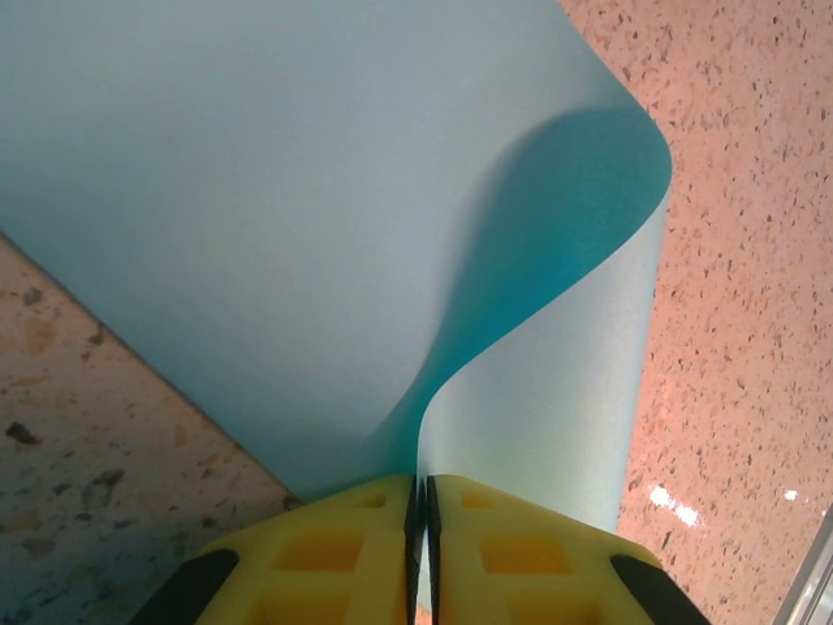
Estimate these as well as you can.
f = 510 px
Operator: How far should the hand move laterally to line up with the paper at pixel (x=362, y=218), in centimetres? A rough figure will do.
Robot: left by 1
Operator: How far do you have to raise or lower the gripper, in its own frame, to point straight at the paper, in centimetres? A rough figure will do.
Robot: up by 5
Operator: Project the fingertip-to-paper vector onto the approach axis: how long is it, in centimetres? A rough figure will do. Leave out the unit.
Robot: 1
